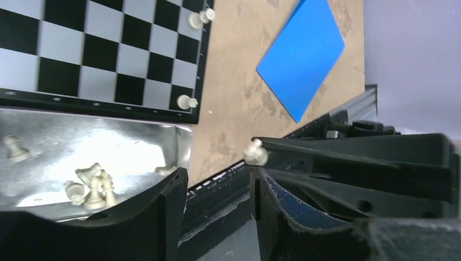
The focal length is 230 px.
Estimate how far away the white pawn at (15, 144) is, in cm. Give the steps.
Real size ≈ 2.4 cm
Endpoints: (12, 135), (22, 160)
Apparent size = √((22 - 12)² + (160 - 135)²) = 27 px
Distance from the camera = focal length × real size / apparent size = 230 × 2.4 / 27 = 20.4 cm
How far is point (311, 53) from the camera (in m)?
0.473
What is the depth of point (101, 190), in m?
0.261
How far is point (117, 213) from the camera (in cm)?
7.4
